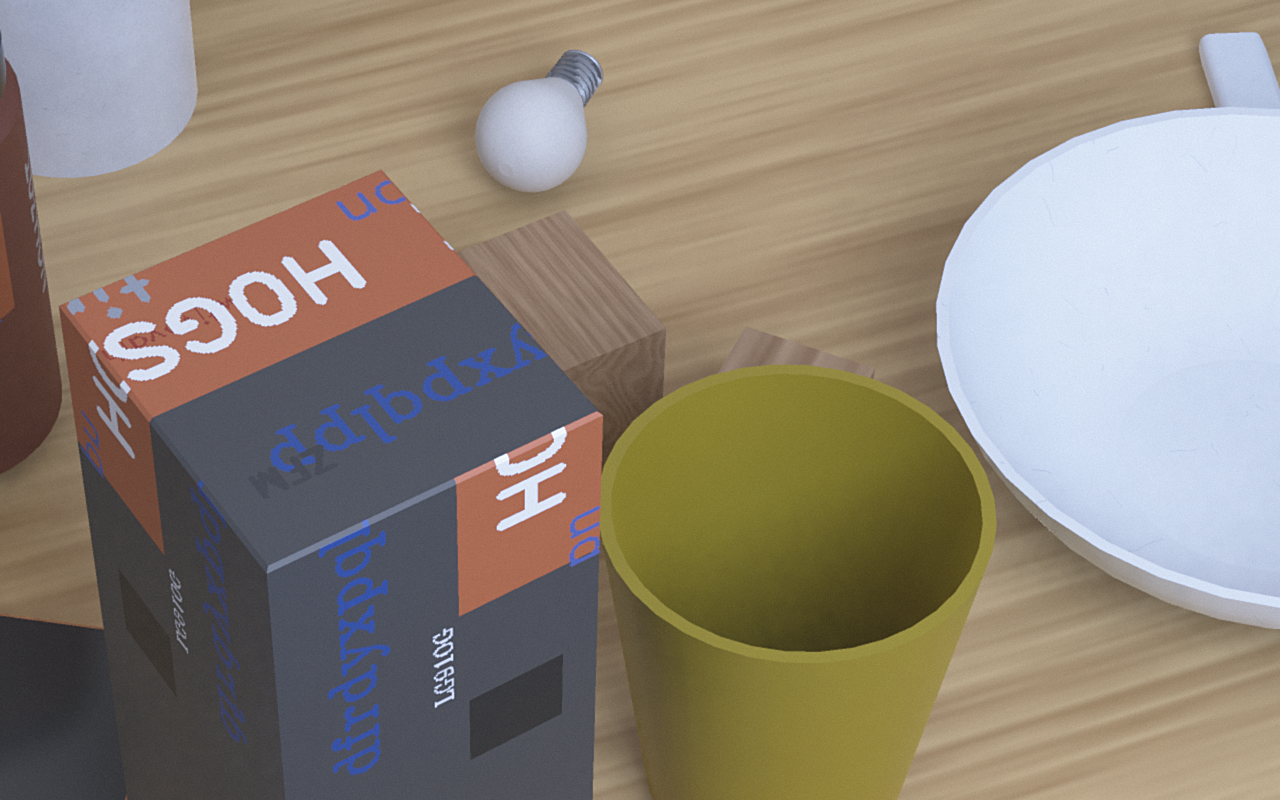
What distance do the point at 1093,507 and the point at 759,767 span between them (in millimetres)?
151

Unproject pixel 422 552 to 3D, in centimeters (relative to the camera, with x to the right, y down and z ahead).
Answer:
(-3.9, 2.7, 60.2)

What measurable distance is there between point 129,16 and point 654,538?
235 mm

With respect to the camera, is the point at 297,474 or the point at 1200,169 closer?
the point at 297,474

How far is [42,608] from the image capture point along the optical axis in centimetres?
82.6

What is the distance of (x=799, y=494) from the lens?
2.563 ft

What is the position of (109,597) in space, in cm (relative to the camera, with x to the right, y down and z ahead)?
(-10.6, 4.0, 67.6)

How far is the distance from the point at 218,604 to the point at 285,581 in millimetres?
32

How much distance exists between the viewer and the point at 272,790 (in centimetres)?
63.1

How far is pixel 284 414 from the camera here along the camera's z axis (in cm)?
60.4

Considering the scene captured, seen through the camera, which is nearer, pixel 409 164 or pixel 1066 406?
pixel 1066 406

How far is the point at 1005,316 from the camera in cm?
86.7

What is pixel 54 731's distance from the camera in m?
0.790

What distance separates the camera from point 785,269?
915mm

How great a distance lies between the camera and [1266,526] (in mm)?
850

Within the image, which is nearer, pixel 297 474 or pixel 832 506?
pixel 297 474

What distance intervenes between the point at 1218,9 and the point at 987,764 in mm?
294
